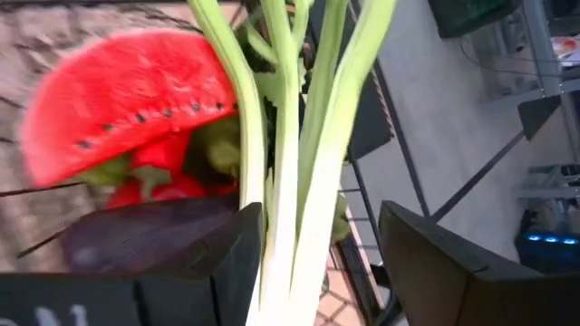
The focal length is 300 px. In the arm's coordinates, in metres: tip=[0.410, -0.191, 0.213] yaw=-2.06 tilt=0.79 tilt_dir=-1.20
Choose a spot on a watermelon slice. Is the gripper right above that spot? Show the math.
Watermelon slice: at (119, 91)
Where the gripper would land: (181, 221)
Offset right in the picture ≈ -0.067 m
Offset up in the picture ≈ 0.073 m
Picture right, in the arm's axes = (cos(yaw), sin(yaw)) = (cos(-2.06), sin(-2.06)) = (-0.470, -0.883)
Picture up, in the arm's axes = (-sin(yaw), cos(yaw)) = (0.883, -0.470)
Move = offset right × picture right + offset up × picture up = -0.067 × (-0.470, -0.883) + 0.073 × (0.883, -0.470) = (0.096, 0.025) m
Goal = tip + move = (0.410, -0.191) + (0.096, 0.025) = (0.506, -0.166) m
Distance to move = √(0.096² + 0.025²) = 0.099 m
Lined up (within 0.02 m)? 0.099 ≥ 0.02, so no
